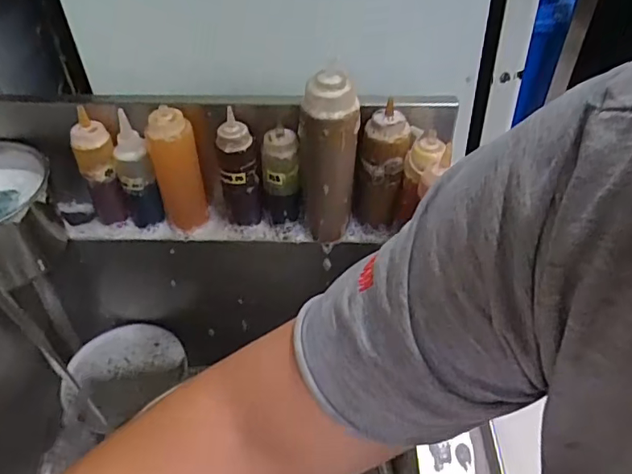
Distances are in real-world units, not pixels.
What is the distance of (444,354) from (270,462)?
124 millimetres

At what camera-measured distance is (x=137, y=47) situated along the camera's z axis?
0.625 metres

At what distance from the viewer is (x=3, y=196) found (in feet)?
2.156

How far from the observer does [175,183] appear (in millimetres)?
685

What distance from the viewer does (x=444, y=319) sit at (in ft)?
0.788

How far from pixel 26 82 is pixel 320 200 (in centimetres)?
48.5

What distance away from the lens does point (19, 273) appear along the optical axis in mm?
665

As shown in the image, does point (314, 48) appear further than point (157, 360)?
No

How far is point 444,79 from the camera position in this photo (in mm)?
861

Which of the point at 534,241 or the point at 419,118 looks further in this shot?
the point at 419,118

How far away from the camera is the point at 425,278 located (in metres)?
0.247

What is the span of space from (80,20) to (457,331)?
1.971 ft

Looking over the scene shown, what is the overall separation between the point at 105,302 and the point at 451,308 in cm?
69.3

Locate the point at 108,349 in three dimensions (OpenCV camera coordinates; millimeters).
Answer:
(-317, 172, 812)

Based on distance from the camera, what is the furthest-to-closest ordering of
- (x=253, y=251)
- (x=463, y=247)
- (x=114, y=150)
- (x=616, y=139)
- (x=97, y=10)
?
1. (x=253, y=251)
2. (x=114, y=150)
3. (x=97, y=10)
4. (x=463, y=247)
5. (x=616, y=139)

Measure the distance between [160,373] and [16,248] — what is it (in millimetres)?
275

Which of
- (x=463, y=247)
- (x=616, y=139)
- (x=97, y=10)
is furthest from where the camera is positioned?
(x=97, y=10)

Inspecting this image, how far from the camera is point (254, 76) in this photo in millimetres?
683

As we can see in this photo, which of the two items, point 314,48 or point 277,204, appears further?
point 277,204

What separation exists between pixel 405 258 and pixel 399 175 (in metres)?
0.408

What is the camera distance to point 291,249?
73.9cm

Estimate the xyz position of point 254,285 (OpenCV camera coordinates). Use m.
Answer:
(-0.093, 0.072, 0.798)

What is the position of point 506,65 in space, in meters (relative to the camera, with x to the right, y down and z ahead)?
(0.241, -0.218, 0.680)
